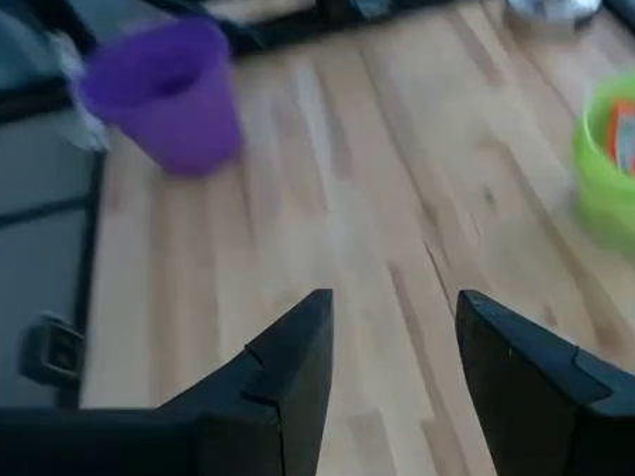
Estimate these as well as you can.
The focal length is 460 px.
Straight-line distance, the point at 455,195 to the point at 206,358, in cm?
30.7 centimetres
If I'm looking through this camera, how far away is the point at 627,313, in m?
0.381 metres
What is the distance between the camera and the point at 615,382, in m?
0.059 metres
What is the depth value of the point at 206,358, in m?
0.450 metres
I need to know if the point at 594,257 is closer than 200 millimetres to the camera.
no
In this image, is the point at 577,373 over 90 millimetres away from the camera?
no
